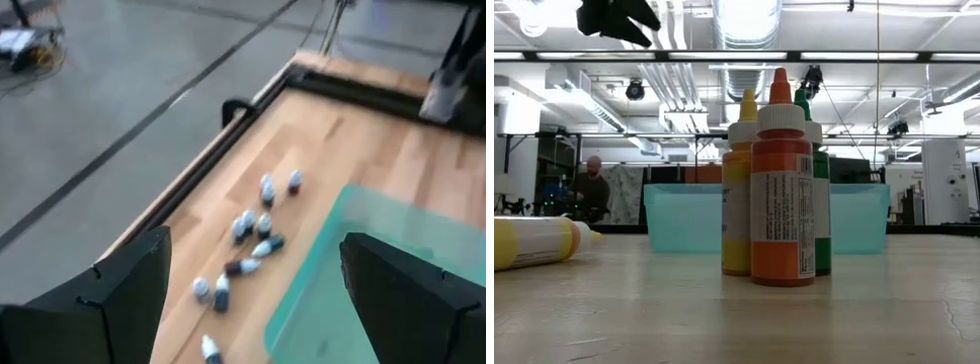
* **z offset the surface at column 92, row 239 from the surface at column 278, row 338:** 109.7 centimeters
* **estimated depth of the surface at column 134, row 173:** 176.2 centimeters
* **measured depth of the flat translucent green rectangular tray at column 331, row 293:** 42.1 centimeters
